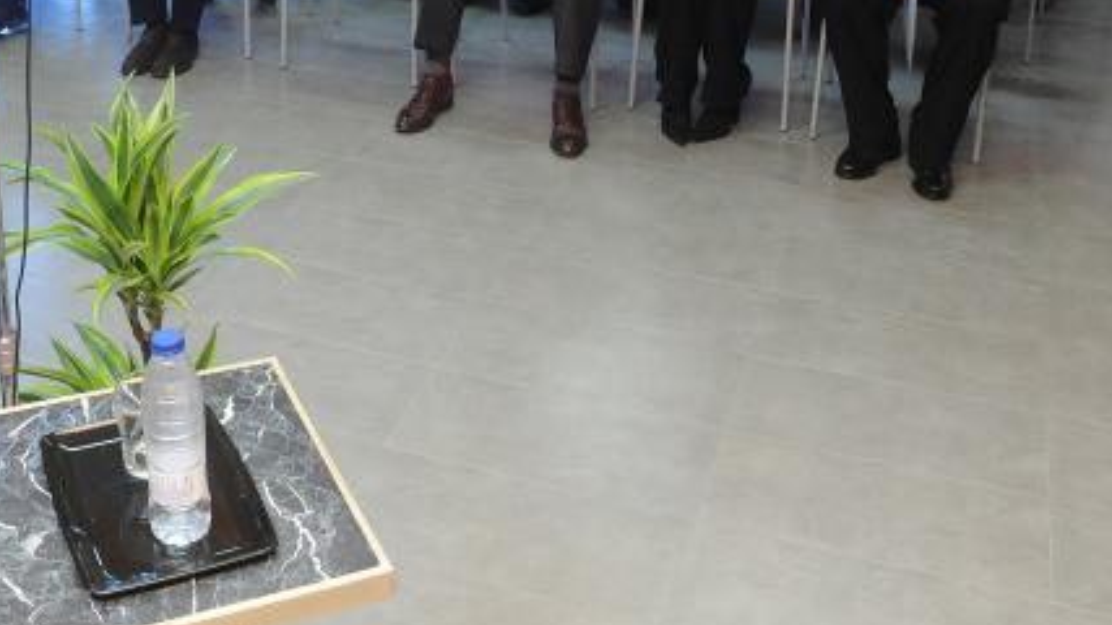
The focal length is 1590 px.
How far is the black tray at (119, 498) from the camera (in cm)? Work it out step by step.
Endpoints: (57, 523), (251, 474)
Physical size ≈ 21.4 cm
Size in pixels = √((251 - 57)² + (523 - 474)²) = 200 px
Depth = focal length × physical size / size in pixels = 1590 × 21.4 / 200 = 170.1 cm
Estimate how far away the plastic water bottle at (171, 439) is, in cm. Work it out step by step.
Endpoints: (168, 326), (179, 552)
Physical size ≈ 23.8 cm
Size in pixels = √((179 - 168)² + (552 - 326)²) = 226 px
Depth = focal length × physical size / size in pixels = 1590 × 23.8 / 226 = 167.4 cm
